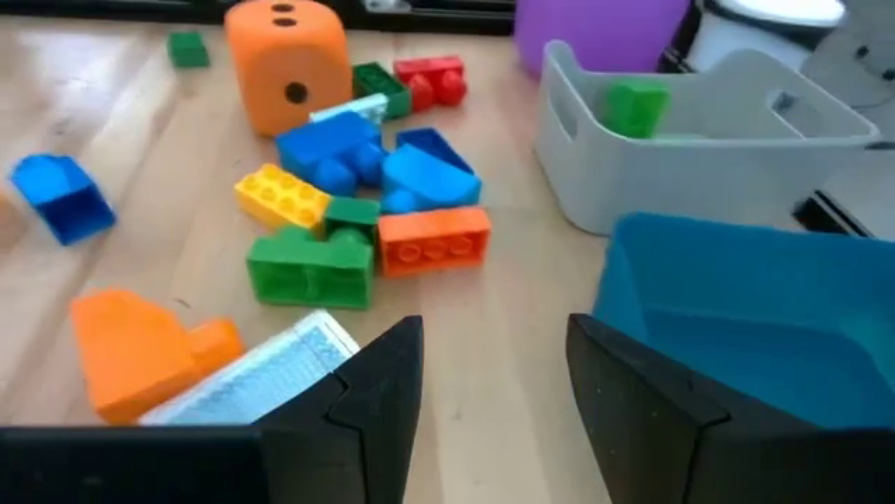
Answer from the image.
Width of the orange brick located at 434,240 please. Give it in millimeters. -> The real width of the orange brick located at 434,240 is roughly 36 millimetres.
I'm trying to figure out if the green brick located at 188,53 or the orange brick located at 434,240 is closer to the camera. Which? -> In this photo, of the green brick located at 188,53 and the orange brick located at 434,240, the one closer to the camera is the orange brick.
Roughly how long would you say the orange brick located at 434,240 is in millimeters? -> The actual length of the orange brick located at 434,240 is close to 64 millimetres.
